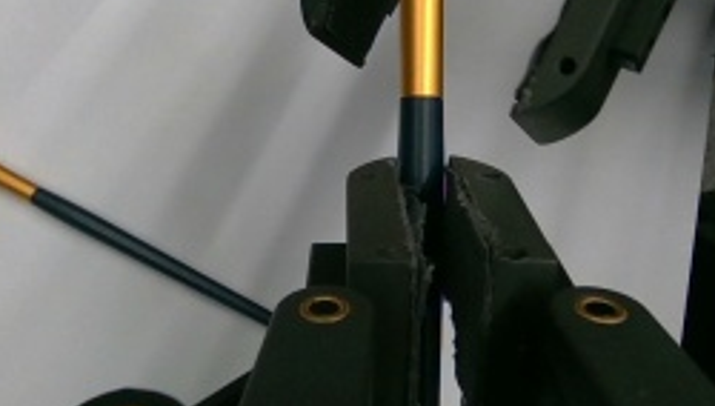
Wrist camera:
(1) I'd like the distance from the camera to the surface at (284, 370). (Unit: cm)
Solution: I'd say 6.1 centimeters.
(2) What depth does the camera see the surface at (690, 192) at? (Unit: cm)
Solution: Looks like 26.1 centimeters.
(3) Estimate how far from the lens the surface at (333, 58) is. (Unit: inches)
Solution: Close to 10.9 inches.
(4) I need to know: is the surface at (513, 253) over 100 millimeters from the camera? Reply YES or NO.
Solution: NO.
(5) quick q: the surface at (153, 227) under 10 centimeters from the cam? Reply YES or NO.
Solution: NO.
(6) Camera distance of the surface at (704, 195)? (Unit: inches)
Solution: Depth: 17.3 inches.
